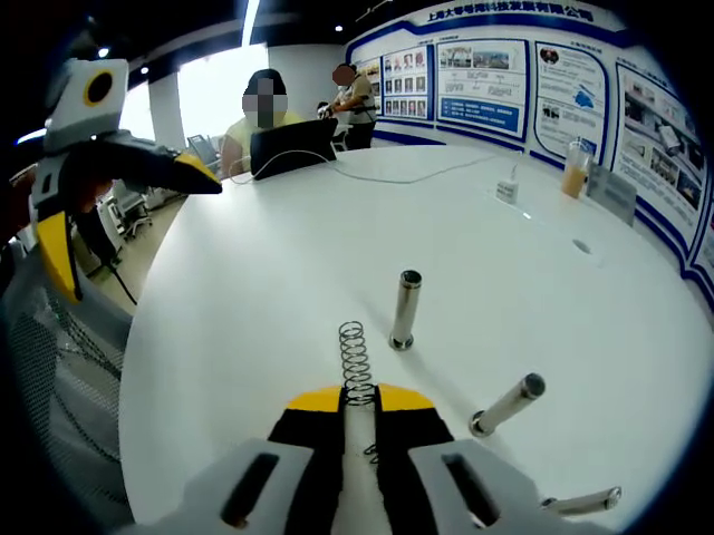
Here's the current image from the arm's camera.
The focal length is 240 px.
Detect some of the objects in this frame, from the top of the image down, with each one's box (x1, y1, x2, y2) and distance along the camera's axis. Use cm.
black laptop: [251, 118, 338, 181]; 49.3 cm
small white bottle: [496, 165, 519, 204]; 33.5 cm
silver metal pin: [389, 270, 422, 351]; 14.5 cm
silver metal pin: [470, 373, 546, 438]; 9.4 cm

